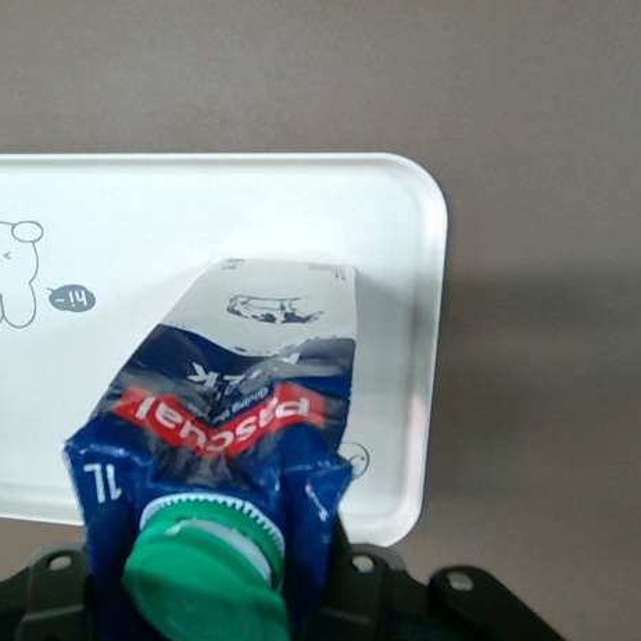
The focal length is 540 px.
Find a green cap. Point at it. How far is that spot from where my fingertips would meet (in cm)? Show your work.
Where the fingertips would meet: at (231, 519), depth: about 16.4 cm
Green cap: at (203, 568), depth: about 9.4 cm
Forward = object depth - fingertip depth = 9.4 - 16.4 = -7.0 cm
Right of the fingertips: about 0.0 cm
Down from the fingertips: about -1.7 cm
Straight-line distance = sqrt(forward^2 + right^2 + down^2) = sqrt((-7.0)^2 + 0.0^2 + (-1.7)^2) = 7.2 cm
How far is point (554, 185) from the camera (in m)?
0.258
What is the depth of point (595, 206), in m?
0.258
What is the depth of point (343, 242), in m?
0.270
